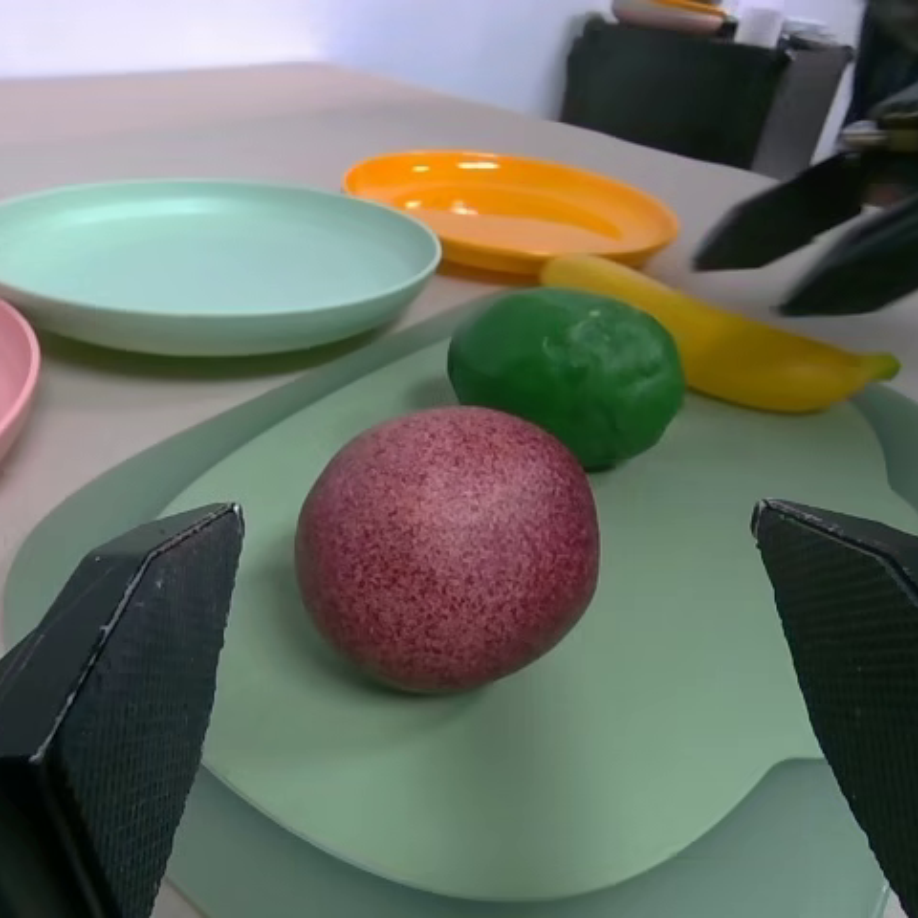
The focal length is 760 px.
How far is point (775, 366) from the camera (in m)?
0.277
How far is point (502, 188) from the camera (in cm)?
50.2
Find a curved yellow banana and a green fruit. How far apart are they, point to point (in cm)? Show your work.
Curved yellow banana: pixel (752, 364), depth ~ 27.9 cm
Green fruit: pixel (570, 362), depth ~ 21.8 cm
Difference across the image ~ 7.9 cm
Depth difference = 27.9 - 21.8 = 6.1 cm
Straight-line distance = sqrt(difference across the image**2 + depth difference**2) = sqrt(7.9**2 + 6.1**2) = 10.0 cm
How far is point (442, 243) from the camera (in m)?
0.383
